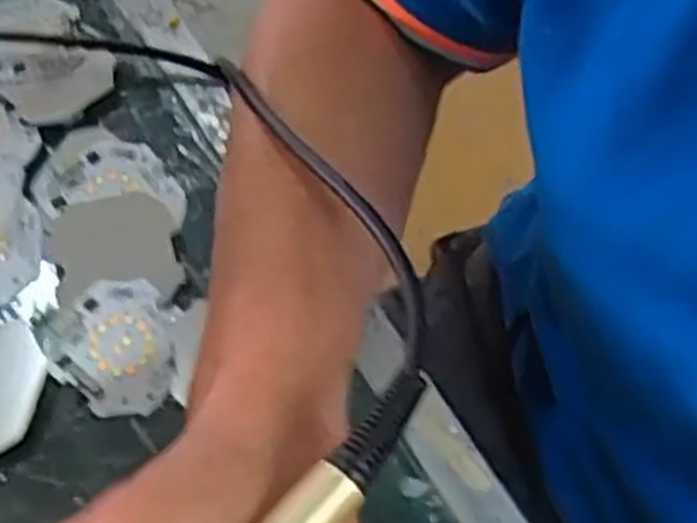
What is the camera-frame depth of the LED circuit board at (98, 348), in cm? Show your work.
Opposite edges: (103, 280), (103, 418)
Real span parallel to the image plane ~ 4.9 cm
Apparent span = 418 - 280 = 138 px
Focal length ~ 980 px
Distance from the camera = focal length * real span / apparent span = 980 * 4.9 / 138 = 34.8 cm
